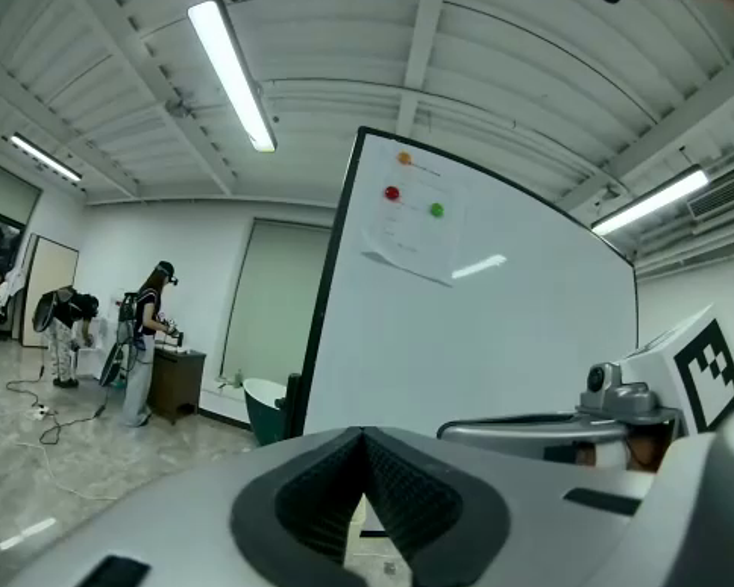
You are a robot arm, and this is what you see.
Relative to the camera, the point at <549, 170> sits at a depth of 164.0 centimeters.
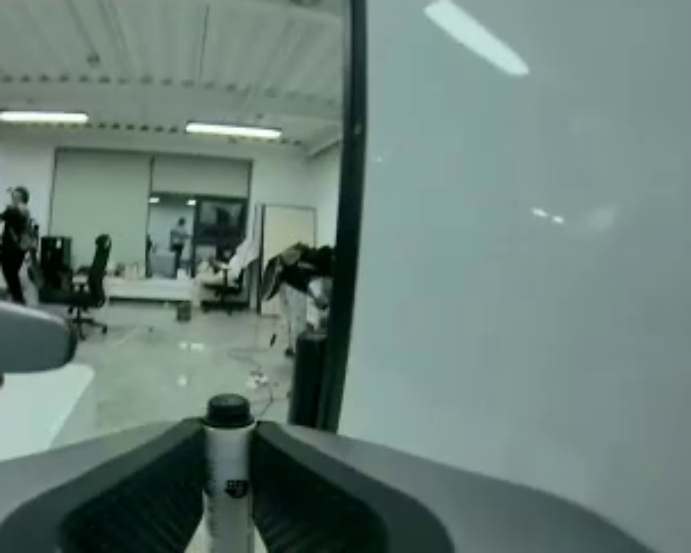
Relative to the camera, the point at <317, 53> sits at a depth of 281.7 centimeters.
